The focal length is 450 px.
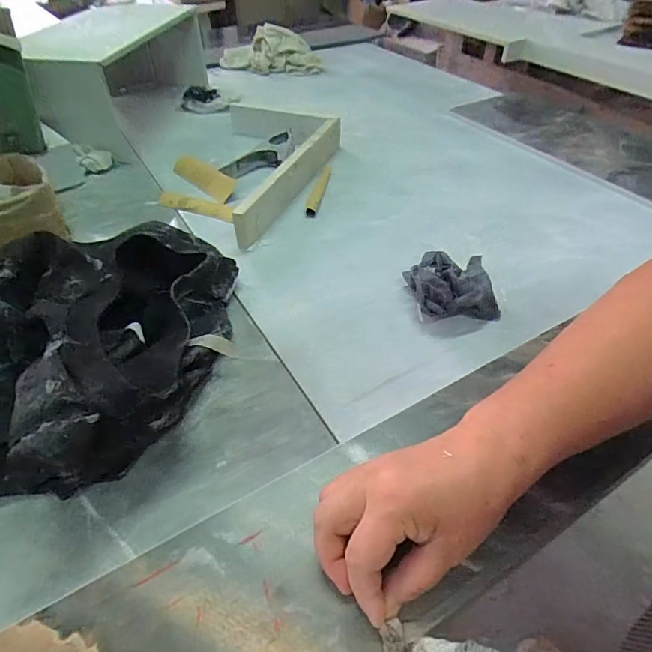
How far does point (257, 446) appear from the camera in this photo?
1.217 feet

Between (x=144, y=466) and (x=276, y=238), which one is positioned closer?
(x=144, y=466)

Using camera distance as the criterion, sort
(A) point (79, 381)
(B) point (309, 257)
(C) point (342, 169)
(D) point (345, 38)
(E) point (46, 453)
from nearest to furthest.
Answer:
(E) point (46, 453)
(A) point (79, 381)
(B) point (309, 257)
(C) point (342, 169)
(D) point (345, 38)

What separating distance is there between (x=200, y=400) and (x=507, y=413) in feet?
0.85

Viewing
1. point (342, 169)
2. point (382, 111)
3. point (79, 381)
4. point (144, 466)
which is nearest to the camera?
point (79, 381)

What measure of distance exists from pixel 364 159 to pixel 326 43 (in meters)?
0.59

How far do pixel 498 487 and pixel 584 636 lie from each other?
43.21 inches

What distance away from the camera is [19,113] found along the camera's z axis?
545mm

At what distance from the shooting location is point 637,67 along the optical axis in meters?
1.32

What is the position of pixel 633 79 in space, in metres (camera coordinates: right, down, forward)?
(0.886, -0.709, 1.286)

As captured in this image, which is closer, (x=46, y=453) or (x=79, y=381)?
(x=46, y=453)

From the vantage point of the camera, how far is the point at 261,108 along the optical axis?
0.73 meters

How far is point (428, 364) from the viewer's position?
0.43 m

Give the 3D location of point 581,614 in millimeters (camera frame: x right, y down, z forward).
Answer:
(603, 681, 1053)

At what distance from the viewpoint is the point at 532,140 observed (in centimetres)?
75.1

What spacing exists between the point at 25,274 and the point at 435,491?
0.37 meters

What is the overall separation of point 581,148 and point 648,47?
0.95 metres

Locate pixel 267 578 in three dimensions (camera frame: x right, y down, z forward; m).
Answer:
(-0.038, 0.166, 0.294)

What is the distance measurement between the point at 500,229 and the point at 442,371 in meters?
0.27

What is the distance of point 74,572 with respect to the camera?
1.001ft

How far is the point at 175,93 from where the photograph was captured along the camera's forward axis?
0.89m

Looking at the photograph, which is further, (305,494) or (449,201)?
(449,201)

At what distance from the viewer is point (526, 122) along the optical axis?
31.88 inches
